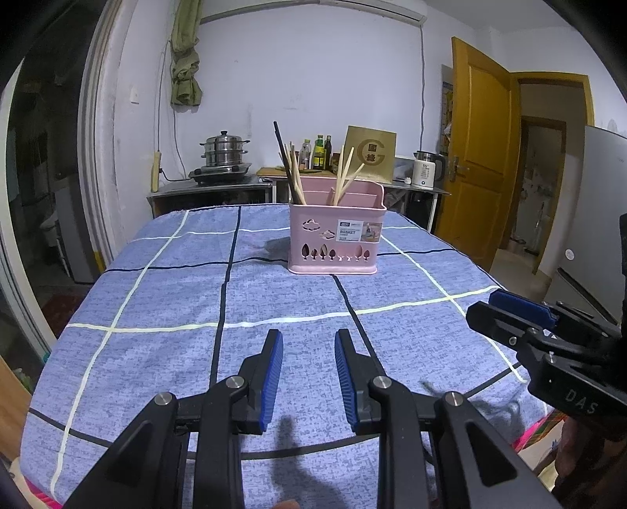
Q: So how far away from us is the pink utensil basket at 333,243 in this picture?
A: ~36.2 cm
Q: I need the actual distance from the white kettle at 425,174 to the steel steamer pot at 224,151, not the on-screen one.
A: ~120.2 cm
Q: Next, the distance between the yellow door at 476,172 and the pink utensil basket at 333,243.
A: ~166.9 cm
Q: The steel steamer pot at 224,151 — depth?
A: ~120.7 cm
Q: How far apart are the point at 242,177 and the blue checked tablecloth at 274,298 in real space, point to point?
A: ~113.3 cm
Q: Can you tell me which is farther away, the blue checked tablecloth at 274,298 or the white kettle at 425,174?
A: the white kettle
